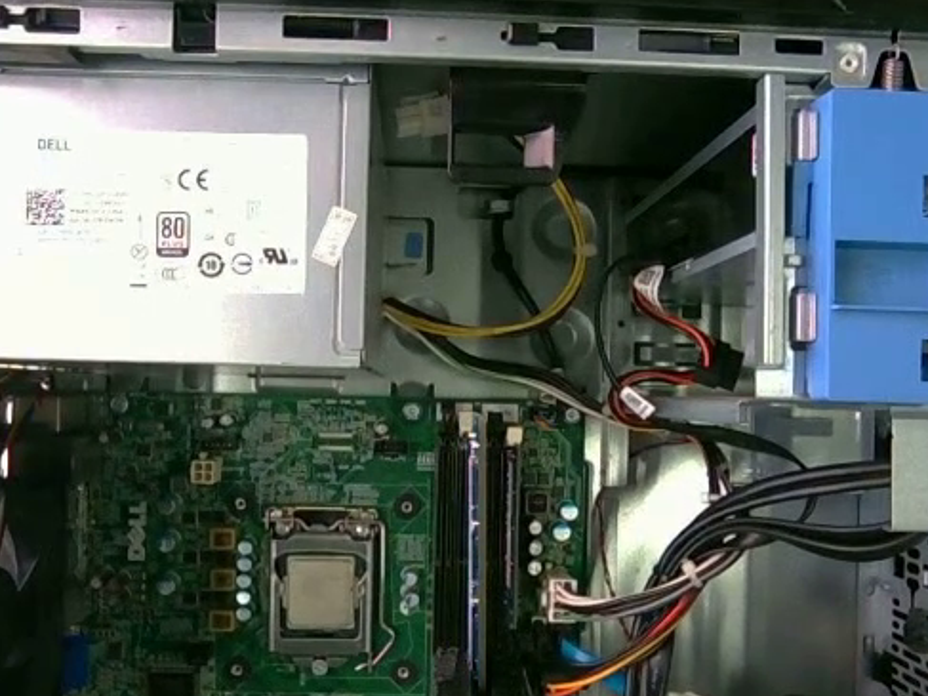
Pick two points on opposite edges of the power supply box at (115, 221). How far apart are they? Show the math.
Real size ~ 7.8 cm
Endpoints: (112, 361), (120, 67)
Size in the image = sqrt((120 - 112)**2 + (361 - 67)**2) = 294 px
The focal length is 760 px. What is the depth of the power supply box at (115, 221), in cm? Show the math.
Depth = focal length * real size / size in the image = 760 * 7.8 / 294 = 20.2 cm
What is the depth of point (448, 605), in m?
0.34
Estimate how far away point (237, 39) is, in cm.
19.1
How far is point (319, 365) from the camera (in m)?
0.20
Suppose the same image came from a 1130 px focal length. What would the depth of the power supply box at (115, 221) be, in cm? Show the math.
Depth = focal length * real size / size in the image = 1130 * 7.8 / 294 = 30.0 cm
